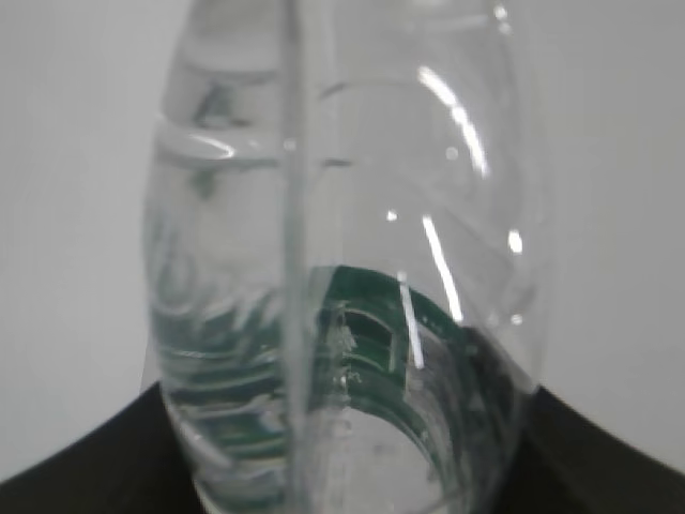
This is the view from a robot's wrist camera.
### what is distance of the spot at (42, 25) to the camera
Report lengths in centimetres. Just the number.
32.4

### From the camera's point of view, is the spot at (99, 161) more than 20 cm away? (Y/N)
Y.

### Could you estimate how far the spot at (33, 271) is from the camera? Report lengths in centimetres. Just the number.
31.5

### Determine whether the spot at (652, 306) is located at a distance greater than 70 cm from the camera. (Y/N)
N.

### The spot at (143, 80) is how far from the camera? Report lengths in centimetres. Just the number.
37.4

### Distance, the spot at (143, 80) to the spot at (652, 306)? Report lengths in centimetres. Just the number.
35.8

